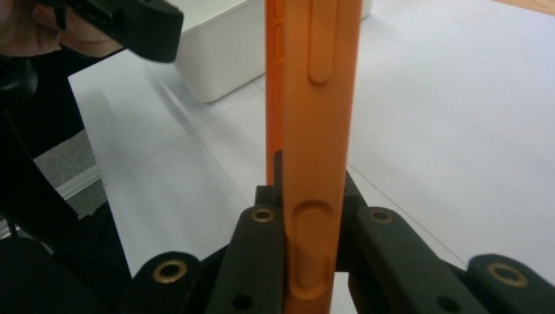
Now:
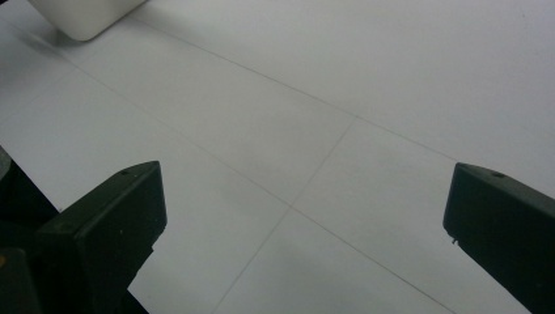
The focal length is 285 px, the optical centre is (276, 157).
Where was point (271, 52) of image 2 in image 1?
[418, 179]
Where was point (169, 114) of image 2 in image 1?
hidden
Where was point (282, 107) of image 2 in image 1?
hidden
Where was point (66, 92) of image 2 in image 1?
[178, 159]
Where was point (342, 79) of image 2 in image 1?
[523, 256]
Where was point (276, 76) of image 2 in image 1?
[423, 219]
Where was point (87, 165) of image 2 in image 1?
hidden
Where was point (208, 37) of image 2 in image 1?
hidden
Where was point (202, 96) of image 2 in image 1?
hidden
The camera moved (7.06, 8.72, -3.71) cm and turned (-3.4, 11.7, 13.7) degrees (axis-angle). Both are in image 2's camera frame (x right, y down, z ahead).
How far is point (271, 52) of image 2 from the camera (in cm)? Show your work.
In image 1: (418, 179)
Lens distortion: small
Corrected for the turn = (418, 179) rotated by (3.4, -11.7, -13.7) degrees = (351, 136)
Parallax in y = 136 - 52 = 84 px
Pixels from centre = 136 - 157 = -21 px
Depth = (focal length * move down - pixels from centre * move ahead) / parallax = (285 * 8.72 - (-21) * (-3.71)) / 84 = (2485.2 - 77.91) / 84 = 2407.29 / 84 = 28.7 cm
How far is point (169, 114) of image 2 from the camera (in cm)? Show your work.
In image 1: hidden, so can't triangulate
Estimated depth: about 26.5 cm
